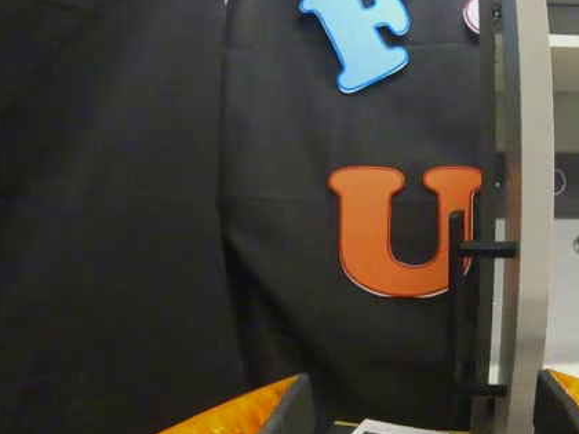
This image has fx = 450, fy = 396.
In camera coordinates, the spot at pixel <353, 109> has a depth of 80.8 centimeters.
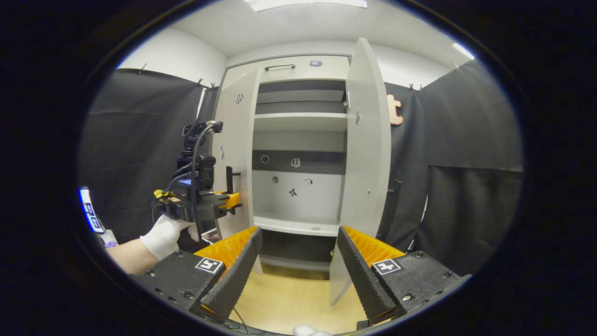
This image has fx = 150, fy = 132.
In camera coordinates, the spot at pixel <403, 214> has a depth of 82.6 centimeters.
